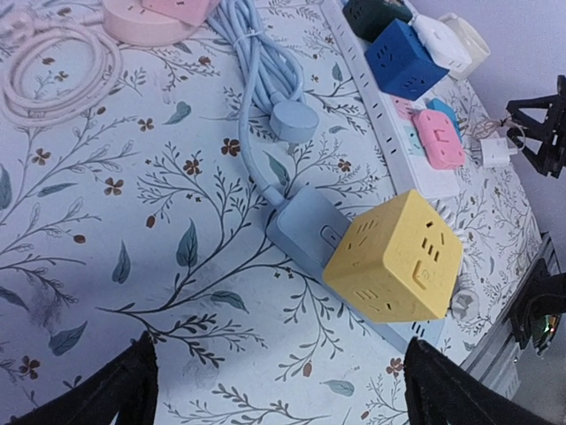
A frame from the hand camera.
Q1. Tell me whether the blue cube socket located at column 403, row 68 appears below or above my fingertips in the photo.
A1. above

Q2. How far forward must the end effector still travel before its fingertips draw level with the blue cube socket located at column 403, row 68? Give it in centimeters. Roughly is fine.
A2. around 22 cm

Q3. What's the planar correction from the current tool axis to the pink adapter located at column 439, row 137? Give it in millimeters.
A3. 162 mm right / 34 mm up

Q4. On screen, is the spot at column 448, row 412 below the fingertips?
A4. yep

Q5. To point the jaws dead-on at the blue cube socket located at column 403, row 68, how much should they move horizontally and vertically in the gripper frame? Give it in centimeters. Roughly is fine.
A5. 12 cm right / 10 cm up

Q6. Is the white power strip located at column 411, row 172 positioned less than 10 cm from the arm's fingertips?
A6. nope

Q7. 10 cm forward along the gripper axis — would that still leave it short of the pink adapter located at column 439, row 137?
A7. yep

